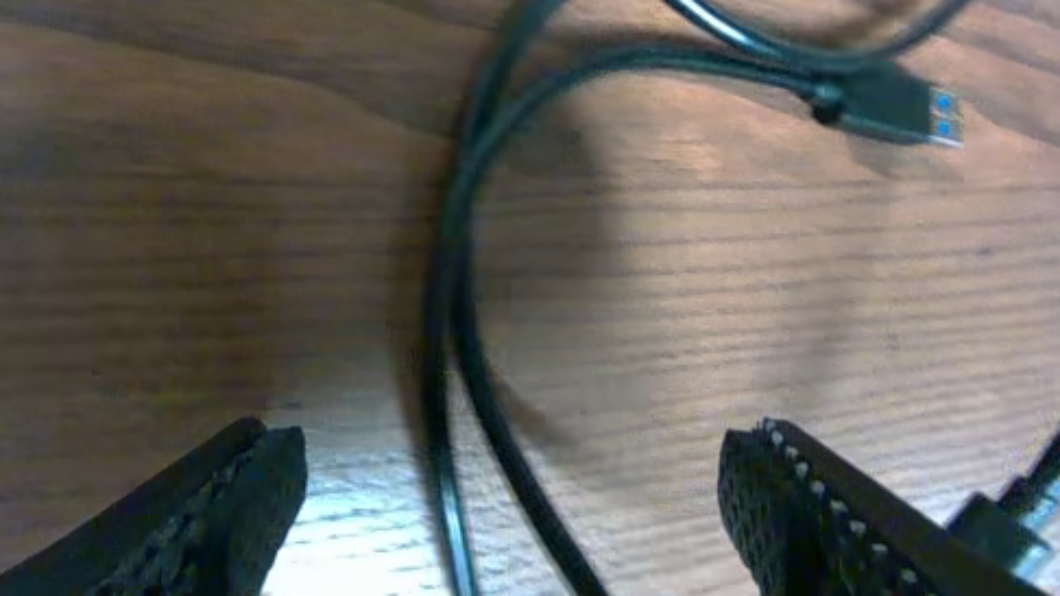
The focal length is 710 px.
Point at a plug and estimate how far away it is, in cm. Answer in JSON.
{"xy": [882, 103], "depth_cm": 15.0}
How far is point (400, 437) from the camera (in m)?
0.113
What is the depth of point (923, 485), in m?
0.166
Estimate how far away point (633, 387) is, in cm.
13.2
